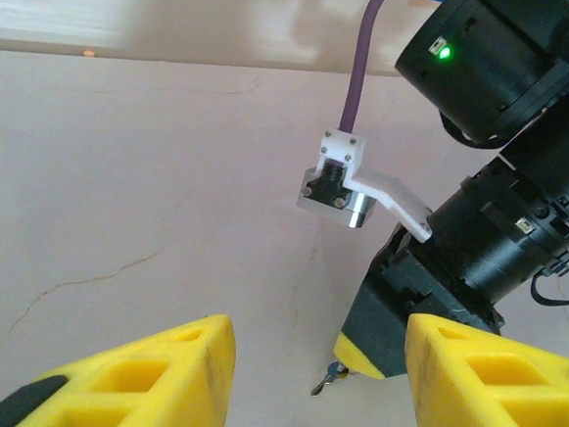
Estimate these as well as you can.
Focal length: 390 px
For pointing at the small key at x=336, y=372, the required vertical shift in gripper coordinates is down.
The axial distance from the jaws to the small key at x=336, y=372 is 0.11 meters.
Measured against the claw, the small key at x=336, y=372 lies right.
